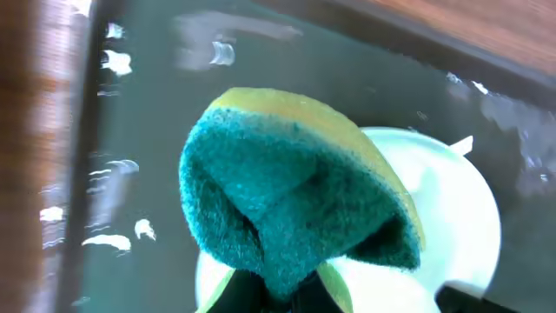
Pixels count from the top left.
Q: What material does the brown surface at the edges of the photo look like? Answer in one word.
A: Wood
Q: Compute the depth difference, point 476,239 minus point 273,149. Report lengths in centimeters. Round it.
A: Estimated 13 cm.
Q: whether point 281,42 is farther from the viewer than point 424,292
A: No
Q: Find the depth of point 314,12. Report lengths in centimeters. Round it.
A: 14 cm, roughly.
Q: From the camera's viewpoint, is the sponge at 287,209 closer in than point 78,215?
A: Yes
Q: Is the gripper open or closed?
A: The gripper is closed on a soft item, pinching it.
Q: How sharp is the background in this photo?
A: Blurry and out of focus
